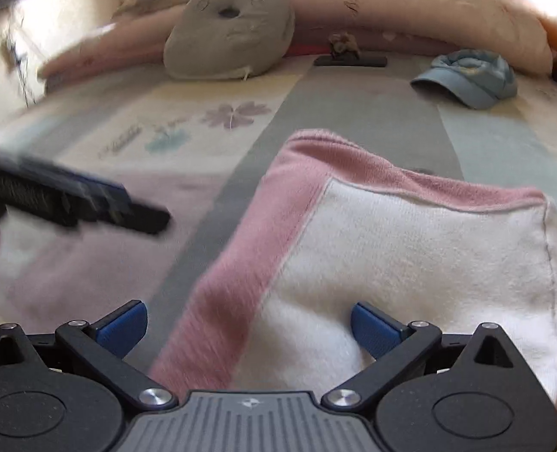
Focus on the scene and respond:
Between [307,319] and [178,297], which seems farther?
[178,297]

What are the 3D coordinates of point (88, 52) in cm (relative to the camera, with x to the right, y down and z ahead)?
(-69.0, -65.9, 91.1)

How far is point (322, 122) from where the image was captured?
1.321 ft

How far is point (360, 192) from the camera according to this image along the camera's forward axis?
0.697 ft

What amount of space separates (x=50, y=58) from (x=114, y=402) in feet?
5.066

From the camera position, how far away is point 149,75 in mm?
769

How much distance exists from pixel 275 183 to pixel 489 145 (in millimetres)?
299

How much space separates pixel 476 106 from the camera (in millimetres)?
420

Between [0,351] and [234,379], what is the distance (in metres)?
0.097

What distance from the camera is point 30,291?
0.231 meters

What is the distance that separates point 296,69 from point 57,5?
2.048m

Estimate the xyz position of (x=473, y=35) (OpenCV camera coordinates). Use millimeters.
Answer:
(495, -466, 576)

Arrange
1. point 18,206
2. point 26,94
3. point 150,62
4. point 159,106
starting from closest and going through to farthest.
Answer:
point 18,206 → point 159,106 → point 150,62 → point 26,94

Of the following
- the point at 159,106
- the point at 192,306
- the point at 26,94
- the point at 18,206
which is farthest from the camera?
the point at 26,94

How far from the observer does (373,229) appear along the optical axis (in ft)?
0.599

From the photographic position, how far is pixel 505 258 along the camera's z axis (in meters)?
0.167

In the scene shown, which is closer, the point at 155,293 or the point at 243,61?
the point at 155,293

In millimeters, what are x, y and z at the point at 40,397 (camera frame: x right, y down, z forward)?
(-47, 35, 44)

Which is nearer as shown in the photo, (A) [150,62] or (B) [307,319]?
(B) [307,319]

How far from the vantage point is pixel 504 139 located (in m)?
0.344

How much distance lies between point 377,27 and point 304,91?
37.8 centimetres

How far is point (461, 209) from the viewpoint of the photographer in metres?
0.203

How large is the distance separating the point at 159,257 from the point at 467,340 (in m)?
0.227
